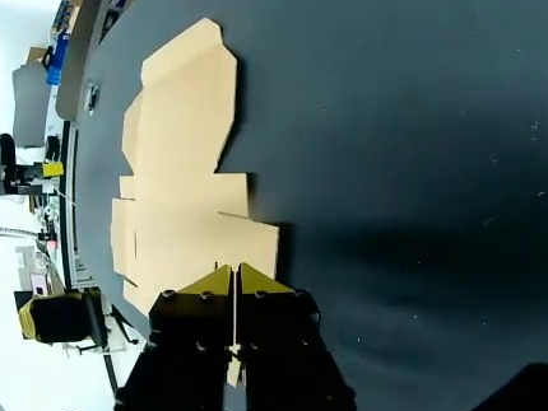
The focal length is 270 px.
estimated depth of the surface at column 261, row 197 (cm): 21.4
far object the surface at column 41, row 45 vs the surface at column 281, row 153: surface at column 41, row 45
sensor-to-surface at column 80, row 60 distance (cm): 136.5
farther from lens, the surface at column 377, row 244 or the surface at column 238, row 127: surface at column 238, row 127
the surface at column 376, row 290 range from camera (cm): 15.8
estimated 3D distance, the surface at column 238, row 127 to the surface at column 80, row 60 (cm): 201.6
measured distance the surface at column 376, row 290 to the surface at column 41, row 45 (cm): 381.3
spatial distance the surface at column 377, row 244 to the surface at column 261, row 197 (cm): 9.8
